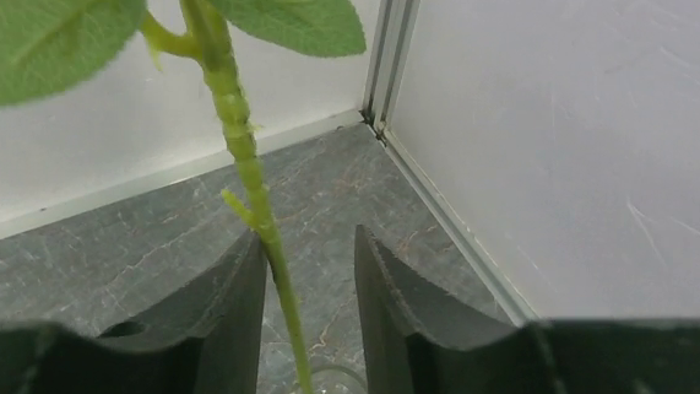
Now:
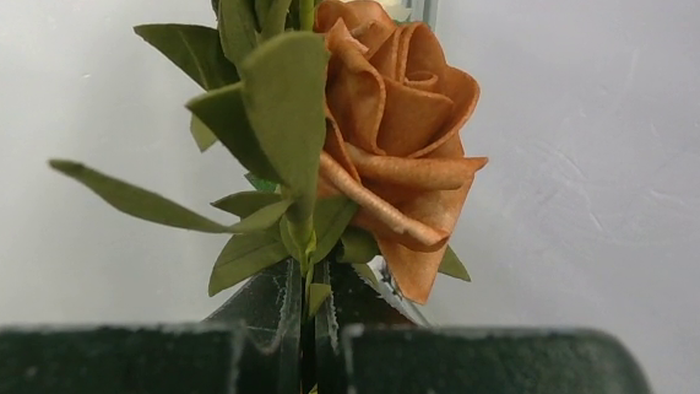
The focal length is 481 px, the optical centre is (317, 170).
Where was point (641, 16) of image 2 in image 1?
out of view
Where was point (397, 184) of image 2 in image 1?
moved
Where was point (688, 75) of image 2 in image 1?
out of view
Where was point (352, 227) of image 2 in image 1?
moved
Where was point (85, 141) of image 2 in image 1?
out of view
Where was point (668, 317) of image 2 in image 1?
out of view
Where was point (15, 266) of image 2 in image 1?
out of view
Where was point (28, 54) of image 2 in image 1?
out of view
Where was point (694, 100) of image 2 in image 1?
out of view
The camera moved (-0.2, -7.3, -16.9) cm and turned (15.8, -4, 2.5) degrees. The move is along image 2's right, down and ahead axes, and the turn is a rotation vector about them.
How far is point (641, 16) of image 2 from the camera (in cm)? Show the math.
Same point in image 1: out of view, so can't triangulate
Estimated depth ≈ 34.2 cm
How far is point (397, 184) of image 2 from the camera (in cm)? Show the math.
Same point in image 1: it moved, so can't triangulate
Estimated depth ≈ 10.9 cm
